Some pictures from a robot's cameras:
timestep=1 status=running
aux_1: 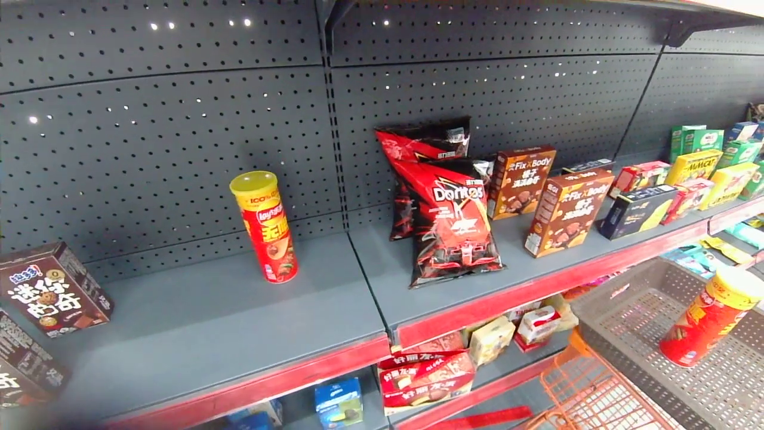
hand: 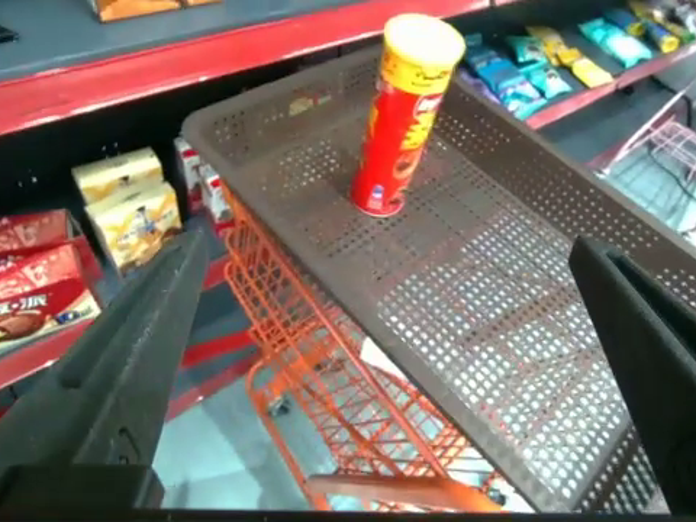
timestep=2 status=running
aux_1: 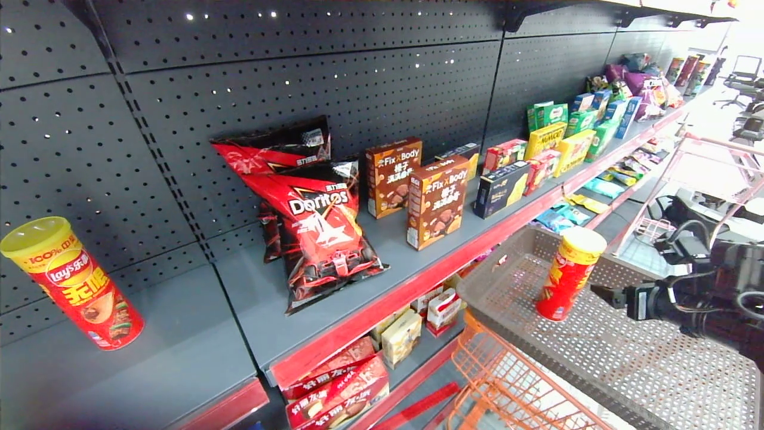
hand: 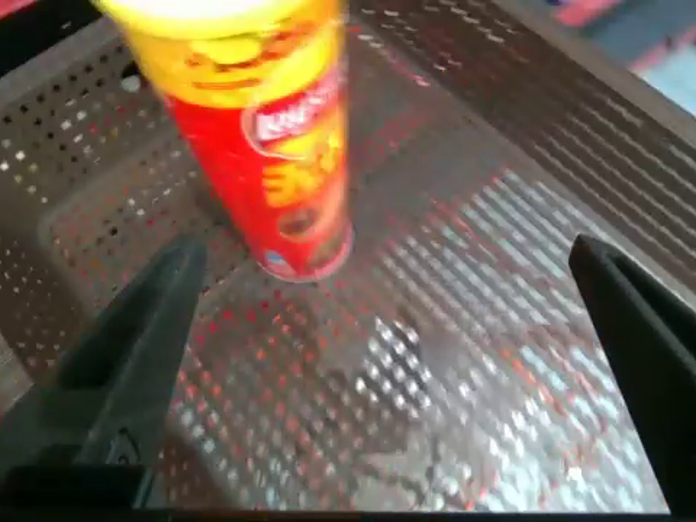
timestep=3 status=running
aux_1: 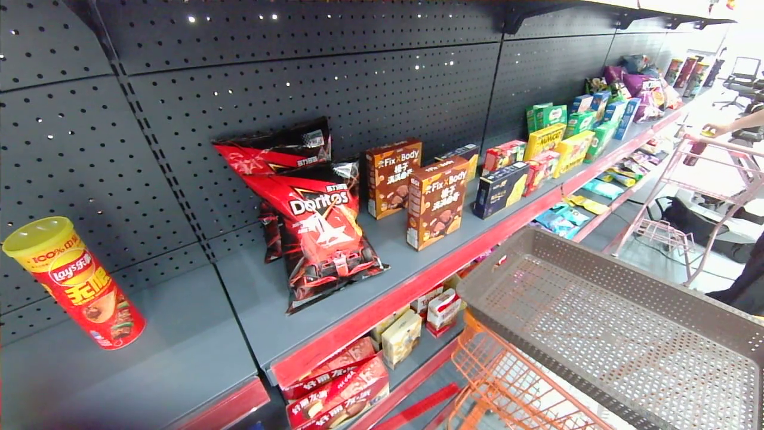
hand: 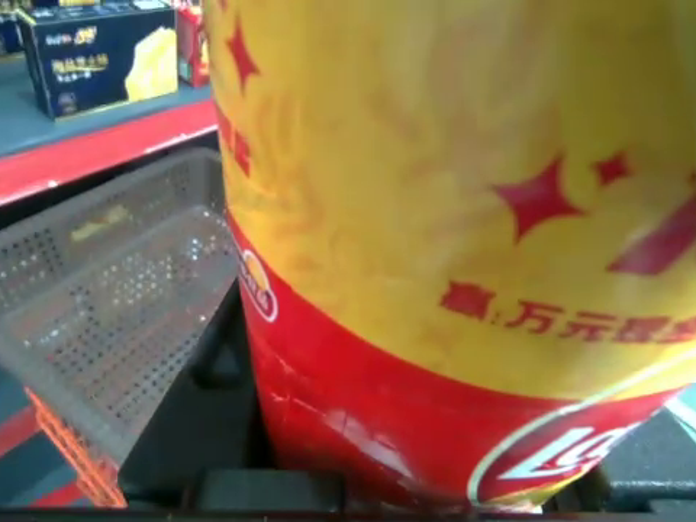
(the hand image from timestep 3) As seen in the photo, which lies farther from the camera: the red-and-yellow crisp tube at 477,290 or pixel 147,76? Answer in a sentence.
Of the two, the red-and-yellow crisp tube at 477,290 and pixel 147,76, the farther is pixel 147,76.
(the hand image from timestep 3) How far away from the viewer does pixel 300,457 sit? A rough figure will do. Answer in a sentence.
Along the camera's viewing axis, pixel 300,457 is 8 cm out.
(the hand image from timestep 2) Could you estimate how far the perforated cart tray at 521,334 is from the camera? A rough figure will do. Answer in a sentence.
The distance from the camera to the perforated cart tray at 521,334 comes out to 30 cm.
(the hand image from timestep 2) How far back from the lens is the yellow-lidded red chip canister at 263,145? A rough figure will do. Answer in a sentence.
Relative to the camera, the yellow-lidded red chip canister at 263,145 sits at a depth of 17 cm.
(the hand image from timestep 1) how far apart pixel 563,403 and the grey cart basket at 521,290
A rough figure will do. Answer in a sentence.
A straight line from pixel 563,403 to the grey cart basket at 521,290 would be 13 cm long.
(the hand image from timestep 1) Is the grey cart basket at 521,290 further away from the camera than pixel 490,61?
no
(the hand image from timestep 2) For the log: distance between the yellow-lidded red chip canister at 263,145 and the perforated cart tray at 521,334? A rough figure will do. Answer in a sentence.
The yellow-lidded red chip canister at 263,145 and the perforated cart tray at 521,334 sit about 21 cm from each other.
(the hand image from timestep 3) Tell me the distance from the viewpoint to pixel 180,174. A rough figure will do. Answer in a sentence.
Pixel 180,174 sits 61 cm from the camera.
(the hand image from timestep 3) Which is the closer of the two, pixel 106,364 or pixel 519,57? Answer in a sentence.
Checking pixel 106,364 against pixel 519,57, the one with less depth is pixel 519,57.
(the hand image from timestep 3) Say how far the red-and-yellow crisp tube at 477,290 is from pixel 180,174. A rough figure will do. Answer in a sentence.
The distance of the red-and-yellow crisp tube at 477,290 from pixel 180,174 is about 62 cm.
